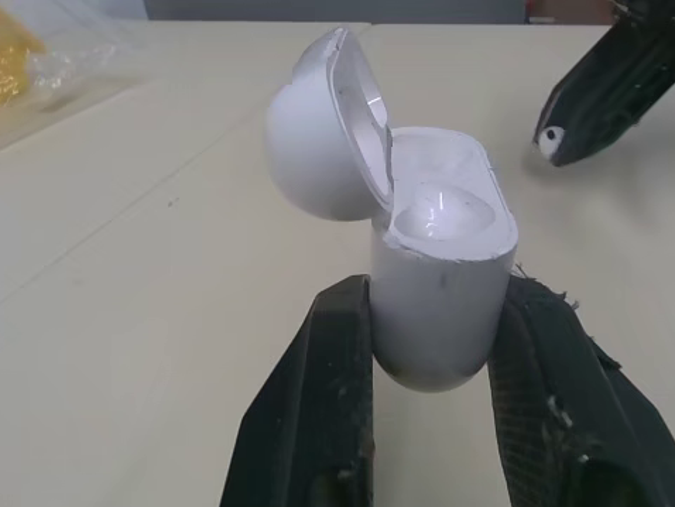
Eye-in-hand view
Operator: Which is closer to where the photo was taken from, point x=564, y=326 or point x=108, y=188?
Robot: point x=564, y=326
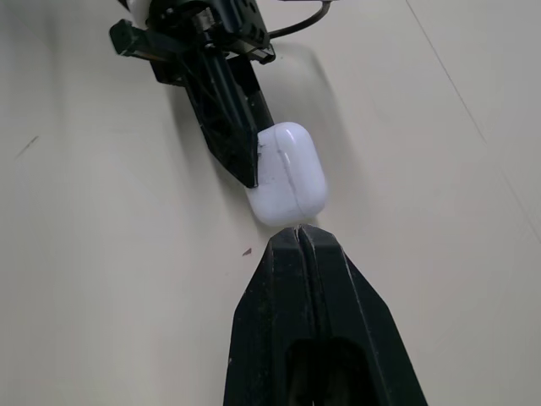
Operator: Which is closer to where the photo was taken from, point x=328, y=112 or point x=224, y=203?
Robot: point x=224, y=203
